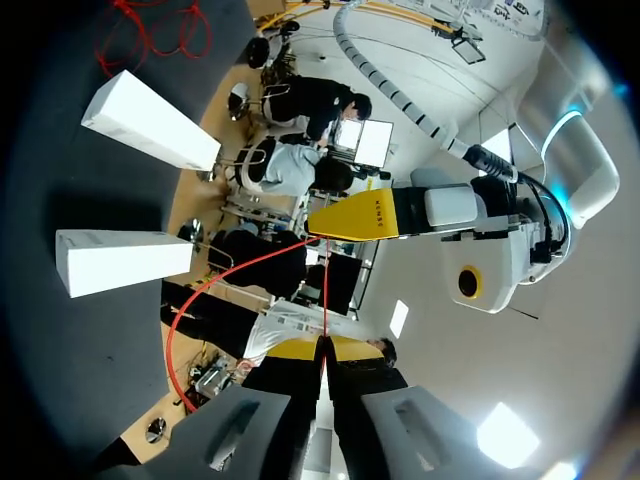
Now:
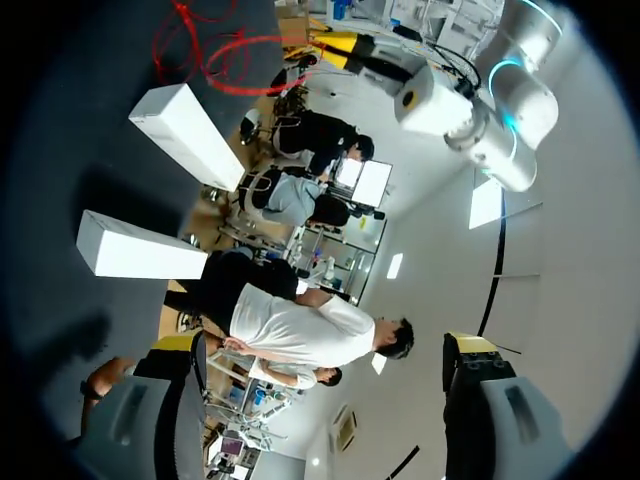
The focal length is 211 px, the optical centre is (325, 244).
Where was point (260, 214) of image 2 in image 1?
[259, 188]
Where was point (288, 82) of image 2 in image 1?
[272, 51]
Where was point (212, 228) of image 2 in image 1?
[214, 209]
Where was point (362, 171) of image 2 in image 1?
[362, 132]
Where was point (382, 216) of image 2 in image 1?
[388, 176]
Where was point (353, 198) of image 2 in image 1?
[356, 160]
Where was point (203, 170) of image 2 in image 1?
[172, 155]
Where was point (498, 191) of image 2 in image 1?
[506, 146]
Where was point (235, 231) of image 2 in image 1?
[238, 208]
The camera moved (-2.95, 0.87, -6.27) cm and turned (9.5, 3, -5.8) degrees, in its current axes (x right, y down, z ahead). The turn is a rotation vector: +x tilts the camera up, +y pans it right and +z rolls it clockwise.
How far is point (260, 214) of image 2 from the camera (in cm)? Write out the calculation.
Match in image 1: (259, 188)
Lens distortion: small
With the camera's turn undone = (259, 188) rotated by (-9.5, -3, 5.8) degrees = (253, 217)
Disparity in x = 253 - 260 = -7 px, too small to triangulate
Estimated depth: about 144.1 cm
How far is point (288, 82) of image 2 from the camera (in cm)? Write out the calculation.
Match in image 1: (272, 51)
Lens distortion: too large to triangulate
Estimated depth: about 143.9 cm
